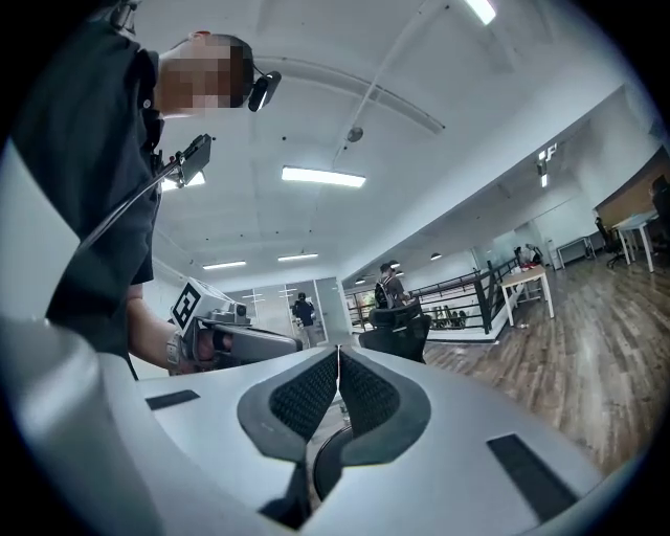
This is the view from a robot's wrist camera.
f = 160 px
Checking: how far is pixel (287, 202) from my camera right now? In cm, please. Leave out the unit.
339.5
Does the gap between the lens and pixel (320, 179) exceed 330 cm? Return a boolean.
False
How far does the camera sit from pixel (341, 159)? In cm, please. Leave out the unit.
258.4
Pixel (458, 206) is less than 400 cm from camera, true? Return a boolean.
True
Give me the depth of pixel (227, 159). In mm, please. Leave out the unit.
1962
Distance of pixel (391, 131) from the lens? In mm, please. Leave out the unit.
2078
